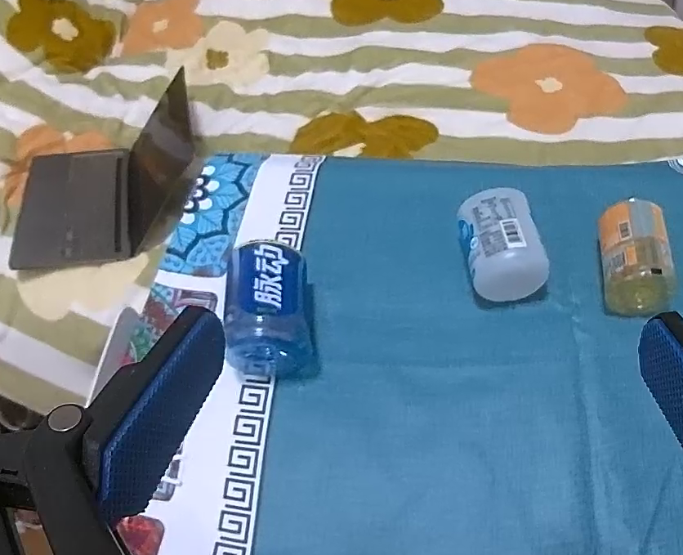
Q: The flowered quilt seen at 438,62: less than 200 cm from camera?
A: Yes
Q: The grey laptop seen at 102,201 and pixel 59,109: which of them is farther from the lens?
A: Pixel 59,109
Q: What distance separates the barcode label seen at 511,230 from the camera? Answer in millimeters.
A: 361 mm
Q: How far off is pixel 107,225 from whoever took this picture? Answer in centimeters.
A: 76.5 cm
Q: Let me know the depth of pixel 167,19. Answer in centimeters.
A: 110.8 cm
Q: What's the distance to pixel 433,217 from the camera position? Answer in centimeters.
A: 45.7 cm
